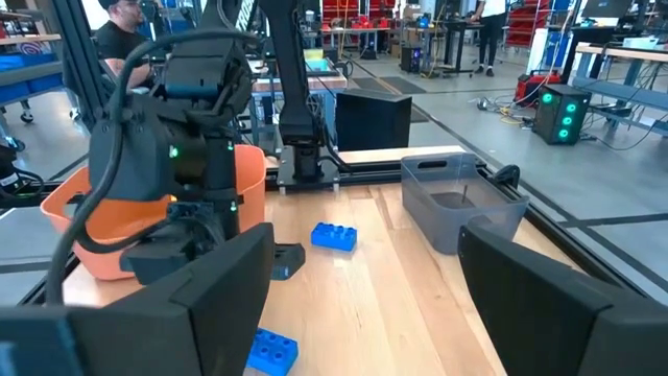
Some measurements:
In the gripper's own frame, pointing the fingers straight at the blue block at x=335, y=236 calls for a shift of 0.3 inches left and 7.6 inches down.
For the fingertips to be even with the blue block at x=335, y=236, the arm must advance 13.8 inches.
